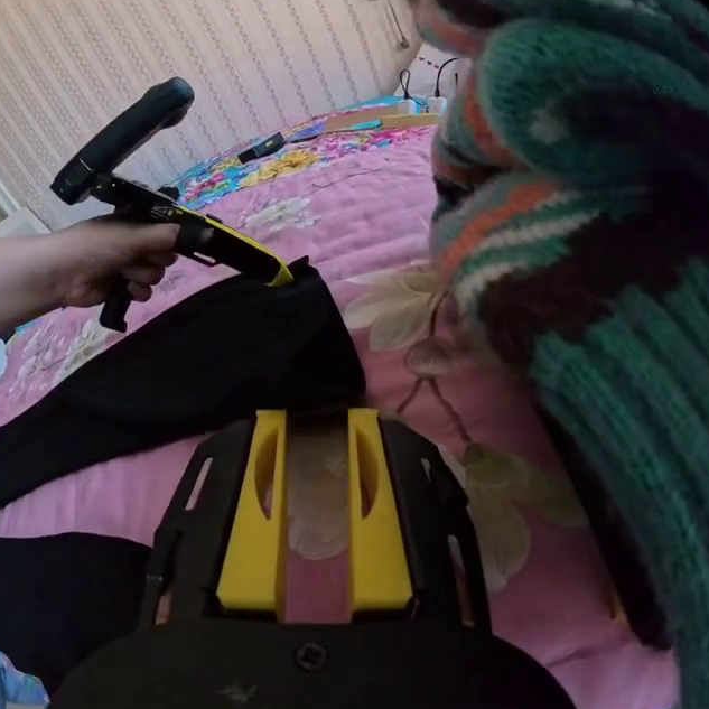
From the lens, point (194,286) is about 37 cm away.
The segment joining the pants at (199,365) and point (193,280) has a length of 20 cm.
Of point (193,280) and the pants at (199,365), the camera is closer to the pants at (199,365).
Between point (162,291) and point (472,244), the one that lies farther from the camera is point (162,291).
From point (302,421) to point (162,291) it is 34 cm.
Checking point (302,421) against point (245,174), the farther from the camera turns out to be point (245,174).
Relative to the camera, point (93,447) sits at a depth of 21 cm.
